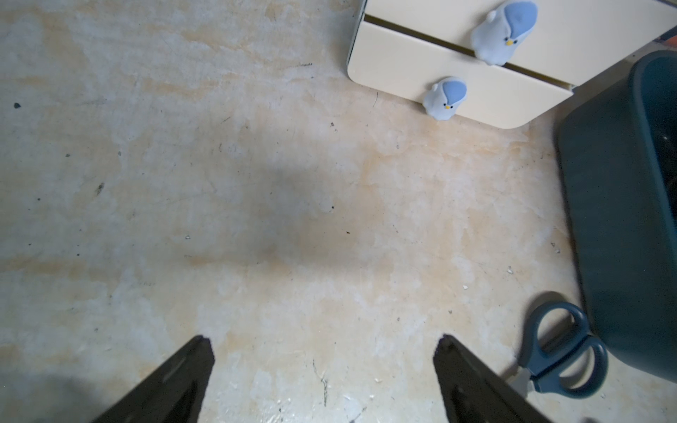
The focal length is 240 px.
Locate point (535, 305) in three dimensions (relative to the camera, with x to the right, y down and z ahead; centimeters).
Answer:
(17.6, 7.4, 20.1)

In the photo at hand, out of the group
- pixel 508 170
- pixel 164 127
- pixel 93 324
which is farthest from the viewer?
pixel 508 170

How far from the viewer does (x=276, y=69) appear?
20.9 centimetres

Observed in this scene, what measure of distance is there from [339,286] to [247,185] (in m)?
0.102

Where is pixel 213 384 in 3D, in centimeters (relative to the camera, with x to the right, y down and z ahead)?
(-7.6, 10.6, 15.7)

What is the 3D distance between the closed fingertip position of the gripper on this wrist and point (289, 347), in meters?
0.087

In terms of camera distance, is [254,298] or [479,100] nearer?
[254,298]

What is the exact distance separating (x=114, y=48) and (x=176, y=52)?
4.7cm

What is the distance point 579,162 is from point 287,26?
0.288 m

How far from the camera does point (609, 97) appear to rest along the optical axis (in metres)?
0.190

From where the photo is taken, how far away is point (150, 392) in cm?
6.5

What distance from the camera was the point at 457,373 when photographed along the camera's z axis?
0.082 m

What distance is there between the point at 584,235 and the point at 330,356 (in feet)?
0.775

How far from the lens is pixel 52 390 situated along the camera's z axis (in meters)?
0.144

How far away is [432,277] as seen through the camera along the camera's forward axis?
19.3cm

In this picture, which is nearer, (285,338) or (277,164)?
(285,338)

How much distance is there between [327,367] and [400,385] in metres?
0.056

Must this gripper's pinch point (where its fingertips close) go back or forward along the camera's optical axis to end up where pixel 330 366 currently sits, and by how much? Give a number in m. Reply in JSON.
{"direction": "forward", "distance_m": 0.074}

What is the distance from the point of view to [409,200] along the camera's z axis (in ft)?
0.666

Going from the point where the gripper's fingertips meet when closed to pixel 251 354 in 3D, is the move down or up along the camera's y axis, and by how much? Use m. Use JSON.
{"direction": "down", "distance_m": 0.041}

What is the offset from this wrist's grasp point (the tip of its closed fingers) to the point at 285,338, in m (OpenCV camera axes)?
(-0.031, 0.033, 0.073)

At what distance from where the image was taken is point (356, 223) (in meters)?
0.192

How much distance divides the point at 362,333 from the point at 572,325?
18.1 cm

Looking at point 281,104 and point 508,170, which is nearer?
point 281,104

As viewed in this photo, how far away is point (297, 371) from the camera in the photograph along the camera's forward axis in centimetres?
16.6

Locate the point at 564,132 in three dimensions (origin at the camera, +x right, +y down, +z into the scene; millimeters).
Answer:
(223, -71, 223)

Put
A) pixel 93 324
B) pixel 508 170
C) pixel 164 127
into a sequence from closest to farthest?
pixel 93 324 → pixel 164 127 → pixel 508 170
